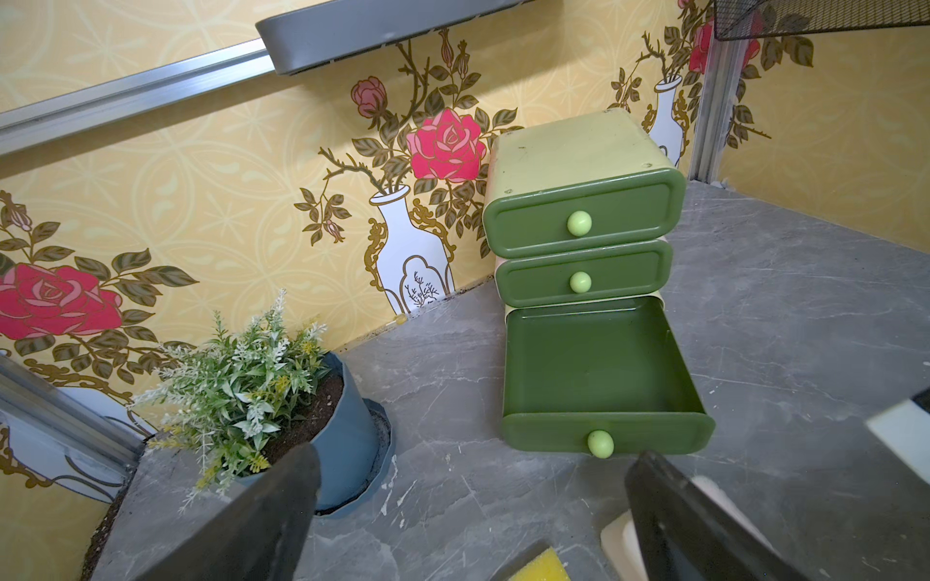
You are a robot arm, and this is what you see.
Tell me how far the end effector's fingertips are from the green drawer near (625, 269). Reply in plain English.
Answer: The gap from the gripper tips to the green drawer near (625, 269) is around 0.317 m.
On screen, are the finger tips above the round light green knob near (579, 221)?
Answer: No.
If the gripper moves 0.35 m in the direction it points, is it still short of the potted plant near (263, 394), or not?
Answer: no
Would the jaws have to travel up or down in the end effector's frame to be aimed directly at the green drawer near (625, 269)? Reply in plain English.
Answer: For pointing at the green drawer near (625, 269), the required vertical shift in the gripper's own frame is down.
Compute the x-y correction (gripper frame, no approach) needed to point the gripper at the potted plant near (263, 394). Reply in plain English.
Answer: To line the gripper up with the potted plant near (263, 394) in its own frame, it should move 0.178 m left and 0.121 m down.
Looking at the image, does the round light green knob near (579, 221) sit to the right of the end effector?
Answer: yes
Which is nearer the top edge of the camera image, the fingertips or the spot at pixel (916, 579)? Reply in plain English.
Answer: The fingertips are closer to the top edge than the spot at pixel (916, 579).
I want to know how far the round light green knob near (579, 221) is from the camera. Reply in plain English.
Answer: Seen from the camera, the round light green knob near (579, 221) lies at a depth of 0.328 m.
